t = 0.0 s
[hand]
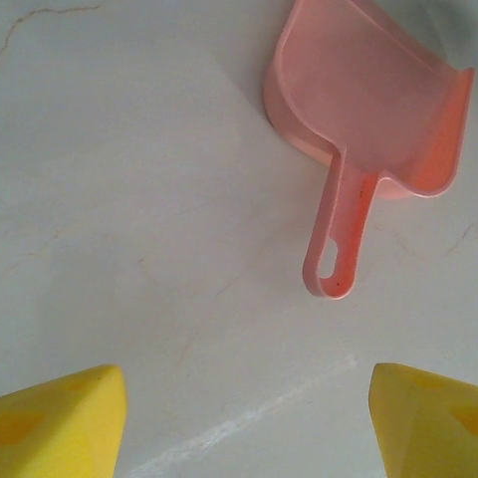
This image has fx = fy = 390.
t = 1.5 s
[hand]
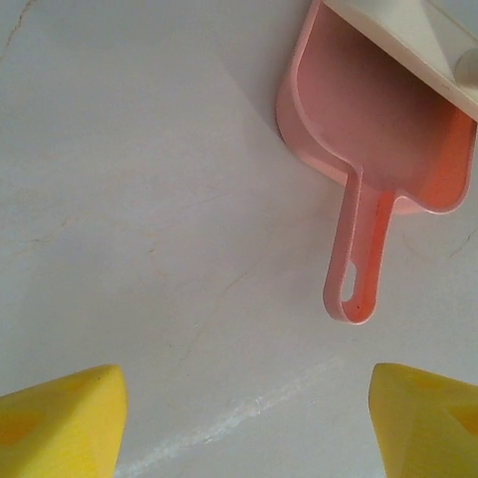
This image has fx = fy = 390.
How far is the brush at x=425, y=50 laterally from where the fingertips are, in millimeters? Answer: 88 right
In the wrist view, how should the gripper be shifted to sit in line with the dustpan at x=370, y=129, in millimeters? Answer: 80 right, 26 up
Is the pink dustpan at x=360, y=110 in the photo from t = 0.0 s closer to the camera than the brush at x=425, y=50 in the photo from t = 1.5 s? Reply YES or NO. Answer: NO
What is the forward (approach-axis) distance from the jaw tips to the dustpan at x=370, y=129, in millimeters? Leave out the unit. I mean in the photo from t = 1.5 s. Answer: 188
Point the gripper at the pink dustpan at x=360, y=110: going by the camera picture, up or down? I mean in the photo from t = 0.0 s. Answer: up
